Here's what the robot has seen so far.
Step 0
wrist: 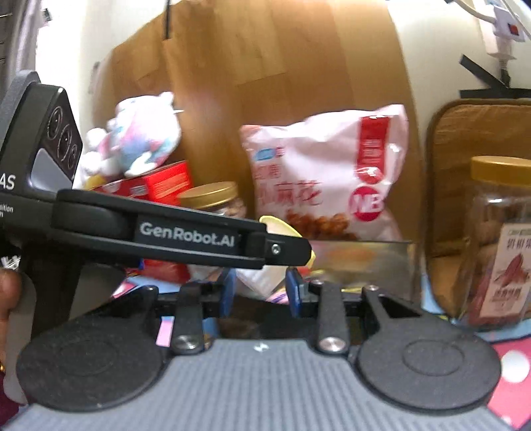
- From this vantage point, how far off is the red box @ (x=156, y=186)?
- 14.2 in
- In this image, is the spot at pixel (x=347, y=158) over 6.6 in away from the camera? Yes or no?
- yes
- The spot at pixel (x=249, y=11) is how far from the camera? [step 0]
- 11.7 in
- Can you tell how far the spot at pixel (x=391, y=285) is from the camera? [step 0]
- 9.8 in
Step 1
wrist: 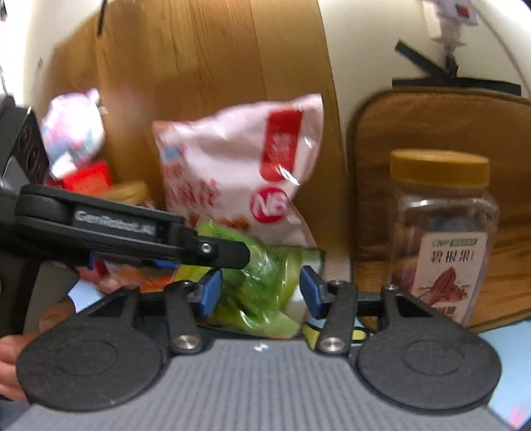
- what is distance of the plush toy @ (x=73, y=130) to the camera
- 12.1 in
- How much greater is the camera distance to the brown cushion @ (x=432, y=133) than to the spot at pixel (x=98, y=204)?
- 5.6 in
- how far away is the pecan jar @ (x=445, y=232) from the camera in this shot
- 5.3 in
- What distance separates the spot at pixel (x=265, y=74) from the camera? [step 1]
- 11.1 in
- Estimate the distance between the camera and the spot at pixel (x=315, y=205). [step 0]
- 11.9 in
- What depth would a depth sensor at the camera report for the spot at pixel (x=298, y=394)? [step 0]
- 1.6 in
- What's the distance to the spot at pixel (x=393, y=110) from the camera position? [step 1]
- 9.5 in
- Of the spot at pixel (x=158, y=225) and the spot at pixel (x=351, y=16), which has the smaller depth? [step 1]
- the spot at pixel (x=158, y=225)
